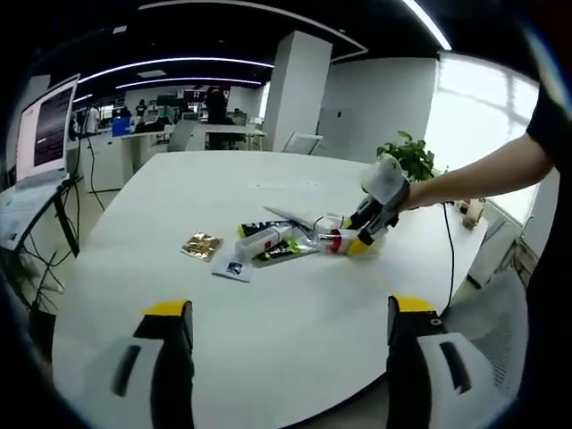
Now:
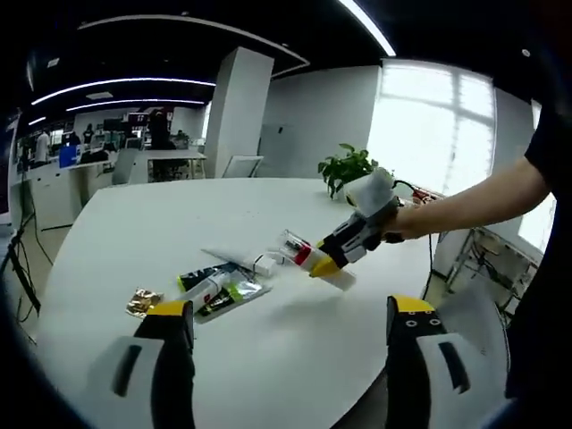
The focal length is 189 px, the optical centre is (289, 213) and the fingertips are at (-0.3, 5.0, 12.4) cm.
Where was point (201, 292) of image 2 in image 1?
[263, 238]
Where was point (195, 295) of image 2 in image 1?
[256, 240]
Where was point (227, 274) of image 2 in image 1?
[289, 228]
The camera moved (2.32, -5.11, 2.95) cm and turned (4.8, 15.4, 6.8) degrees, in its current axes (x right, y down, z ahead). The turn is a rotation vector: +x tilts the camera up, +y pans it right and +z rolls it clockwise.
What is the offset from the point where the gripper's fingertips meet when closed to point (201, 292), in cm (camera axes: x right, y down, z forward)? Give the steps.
In image 1: (263, 238)
Lens distortion: too large to triangulate
Depth ≈ 26.8 cm
Right of the camera ≈ -14.6 cm
Down from the camera ≈ 13.1 cm
From the fingertips = (right, down, depth) - fingertips = (-14.6, 13.1, 26.8) - (-0.3, 5.0, 12.4) = (-14.3, 8.1, 14.4) cm
Between the fingers? no
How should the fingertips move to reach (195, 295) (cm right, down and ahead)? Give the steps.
In image 1: (256, 240)
Lens distortion: too large to triangulate
Depth ≈ 25.8 cm
Right of the camera ≈ -15.4 cm
Down from the camera ≈ 13.3 cm
From the fingertips = (right, down, depth) - fingertips = (-15.4, 13.3, 25.8) - (-0.3, 5.0, 12.4) = (-15.1, 8.3, 13.4) cm
Between the fingers? no
